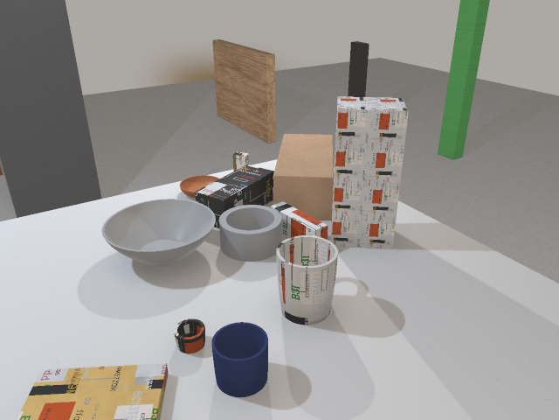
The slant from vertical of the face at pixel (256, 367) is 1 degree.
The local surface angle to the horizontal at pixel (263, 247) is 90 degrees.
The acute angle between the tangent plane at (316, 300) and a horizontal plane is 85 degrees.
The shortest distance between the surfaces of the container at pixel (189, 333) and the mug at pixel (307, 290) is 10 cm.
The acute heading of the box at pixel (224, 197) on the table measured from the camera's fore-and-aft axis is 33 degrees.
